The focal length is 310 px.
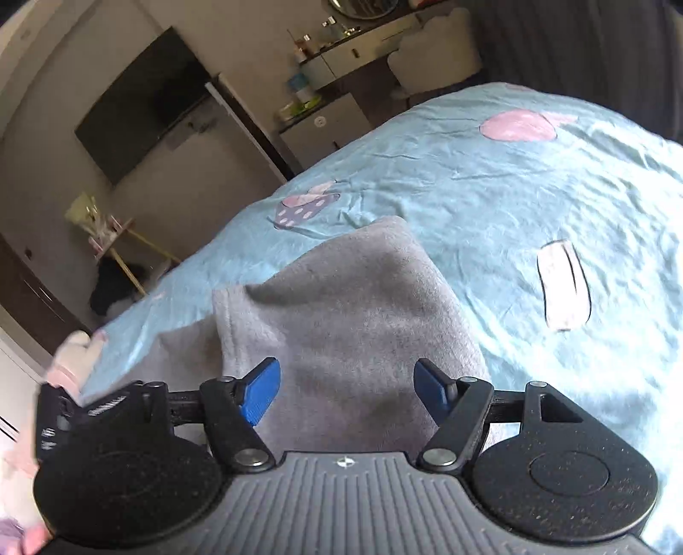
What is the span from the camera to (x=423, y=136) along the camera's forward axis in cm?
45.6

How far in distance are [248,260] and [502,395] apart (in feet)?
1.487

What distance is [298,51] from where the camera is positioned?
1.361 m

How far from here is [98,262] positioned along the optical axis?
1.823m

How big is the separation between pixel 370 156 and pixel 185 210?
1765 millimetres

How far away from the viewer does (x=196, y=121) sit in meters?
1.588

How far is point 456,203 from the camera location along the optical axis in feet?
0.995

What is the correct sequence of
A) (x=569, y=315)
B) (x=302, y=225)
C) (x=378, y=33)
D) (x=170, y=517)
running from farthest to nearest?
(x=378, y=33)
(x=302, y=225)
(x=569, y=315)
(x=170, y=517)

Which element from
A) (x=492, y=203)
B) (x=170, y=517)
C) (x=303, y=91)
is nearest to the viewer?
(x=170, y=517)

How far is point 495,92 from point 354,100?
3.367ft

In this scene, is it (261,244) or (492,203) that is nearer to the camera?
(492,203)

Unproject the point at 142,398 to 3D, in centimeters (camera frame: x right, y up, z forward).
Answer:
(-5.8, -3.2, 7.5)

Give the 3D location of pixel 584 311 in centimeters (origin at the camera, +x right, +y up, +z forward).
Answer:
(15.1, -1.4, 15.9)

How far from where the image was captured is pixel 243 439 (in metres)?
0.062

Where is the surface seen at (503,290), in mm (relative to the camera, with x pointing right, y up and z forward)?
(114, -1, 207)

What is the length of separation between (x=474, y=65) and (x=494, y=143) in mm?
1147

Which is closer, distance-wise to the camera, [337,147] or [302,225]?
[302,225]

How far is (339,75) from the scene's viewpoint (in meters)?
1.245

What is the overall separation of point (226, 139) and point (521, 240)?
1889mm

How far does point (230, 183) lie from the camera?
1.831m

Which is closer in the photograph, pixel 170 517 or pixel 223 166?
pixel 170 517

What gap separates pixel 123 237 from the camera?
181.0 centimetres

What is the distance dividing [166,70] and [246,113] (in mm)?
626
